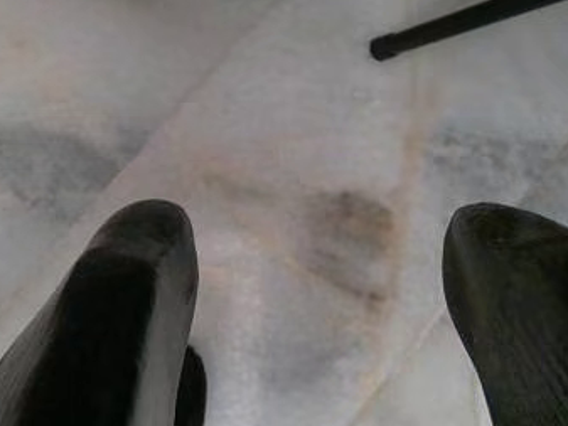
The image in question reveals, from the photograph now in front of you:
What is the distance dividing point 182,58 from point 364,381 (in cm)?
35.9

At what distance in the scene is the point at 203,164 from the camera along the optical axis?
66.2 cm

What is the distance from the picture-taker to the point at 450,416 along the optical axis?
66.8 cm

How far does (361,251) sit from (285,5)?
257mm

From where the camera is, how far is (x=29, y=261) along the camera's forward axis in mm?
637

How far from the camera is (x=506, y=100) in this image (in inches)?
27.82

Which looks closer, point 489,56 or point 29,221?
point 29,221

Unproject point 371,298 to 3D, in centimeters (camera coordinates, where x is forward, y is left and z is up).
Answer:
(67.0, -8.2, -8.1)

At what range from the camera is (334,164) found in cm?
67.7

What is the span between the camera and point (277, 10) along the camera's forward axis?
68.3cm

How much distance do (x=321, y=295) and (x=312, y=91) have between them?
0.200 metres

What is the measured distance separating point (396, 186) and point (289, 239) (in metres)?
0.119

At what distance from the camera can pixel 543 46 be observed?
717 millimetres

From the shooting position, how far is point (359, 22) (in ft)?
2.267

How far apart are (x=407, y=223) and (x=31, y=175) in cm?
36.9

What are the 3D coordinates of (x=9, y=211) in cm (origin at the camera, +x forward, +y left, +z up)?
(63.8, 26.5, 0.2)

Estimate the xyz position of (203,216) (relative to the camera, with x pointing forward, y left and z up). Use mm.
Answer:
(658, 79, -3)

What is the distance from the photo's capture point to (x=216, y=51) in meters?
0.672

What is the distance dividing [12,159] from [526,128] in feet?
1.680
